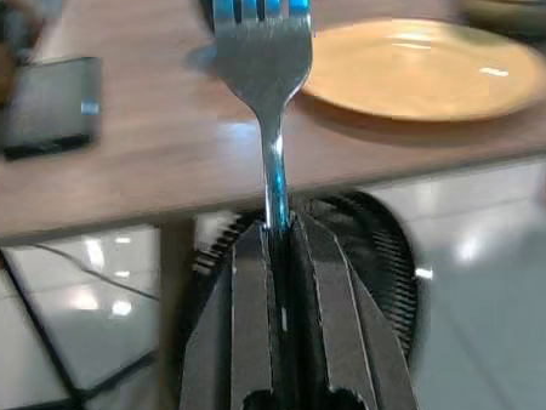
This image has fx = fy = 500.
Query: If I'm looking through this camera, how far away is the black phone at pixel (56,103) (inches)? No need to be exact.
Result: Approx. 16 in.
Query: Which of these is closer to the viewer: the spot at (308,300) or the metal fork at pixel (261,28)?
Result: The spot at (308,300).
Query: Is the spot at (222,172) further back in the scene than the spot at (504,404)?
Result: No.
Query: the depth at the spot at (158,409) (inches)? No need to be exact.
Result: Approx. 24 in.
Query: Checking: how far is the black phone at pixel (56,103) from the metal fork at pixel (261,28) (inches)? No need to be exact.
Result: Approx. 14 in.
